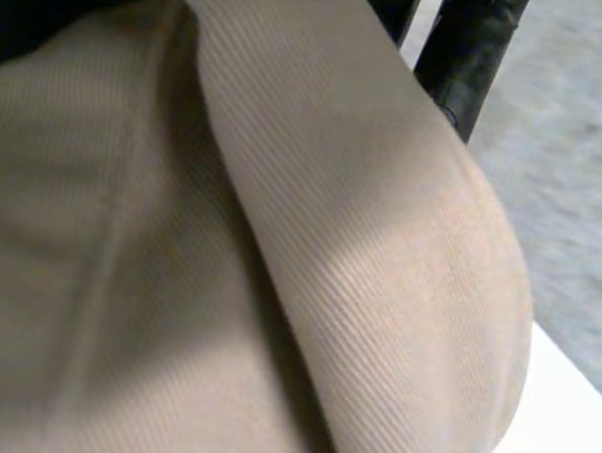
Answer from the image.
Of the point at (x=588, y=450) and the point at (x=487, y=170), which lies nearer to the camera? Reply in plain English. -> The point at (x=588, y=450), it seems.
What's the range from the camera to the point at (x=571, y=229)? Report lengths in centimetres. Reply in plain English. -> It's about 57.4cm away.
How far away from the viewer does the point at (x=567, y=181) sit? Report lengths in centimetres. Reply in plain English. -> It's about 57.4cm away.
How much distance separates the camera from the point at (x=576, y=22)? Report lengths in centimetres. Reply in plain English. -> Depth: 56.7cm.
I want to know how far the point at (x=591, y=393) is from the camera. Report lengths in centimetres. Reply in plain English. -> That's 54.4cm.
